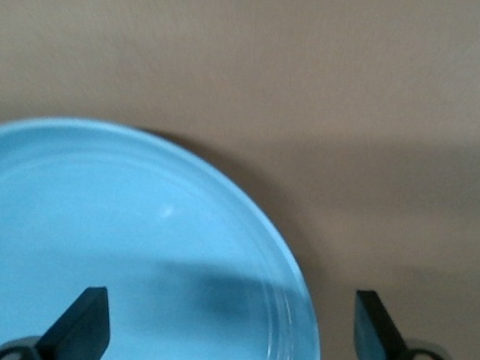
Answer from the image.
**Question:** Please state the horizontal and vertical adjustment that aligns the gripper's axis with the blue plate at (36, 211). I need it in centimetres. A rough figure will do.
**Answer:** Shift 9 cm to the left and 3 cm up.

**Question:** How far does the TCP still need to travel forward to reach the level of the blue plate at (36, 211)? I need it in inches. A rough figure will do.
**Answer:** Estimated 1 in.

